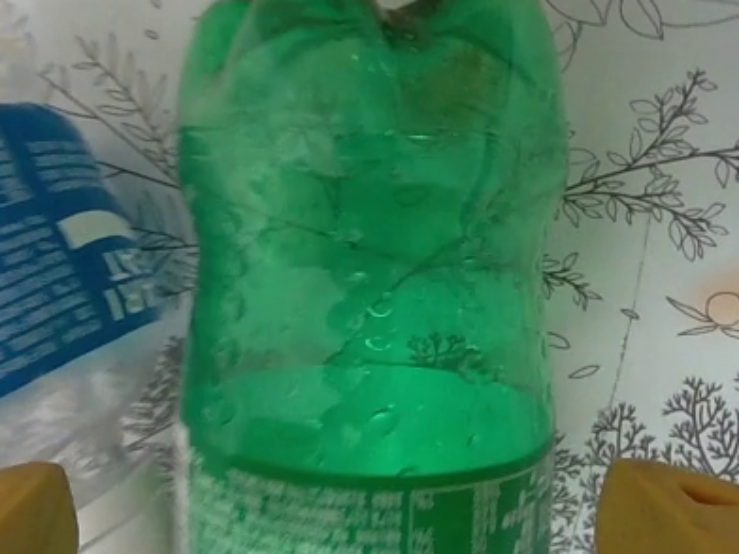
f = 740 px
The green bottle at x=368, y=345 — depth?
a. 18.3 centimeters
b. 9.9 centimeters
b

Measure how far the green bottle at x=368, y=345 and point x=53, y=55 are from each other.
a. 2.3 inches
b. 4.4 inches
b

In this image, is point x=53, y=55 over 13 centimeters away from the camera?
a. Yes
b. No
a

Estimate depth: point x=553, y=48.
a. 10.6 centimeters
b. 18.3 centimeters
a

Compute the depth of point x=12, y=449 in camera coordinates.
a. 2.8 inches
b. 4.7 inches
b

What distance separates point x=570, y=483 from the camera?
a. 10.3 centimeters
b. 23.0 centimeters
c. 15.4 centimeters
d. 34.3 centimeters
c

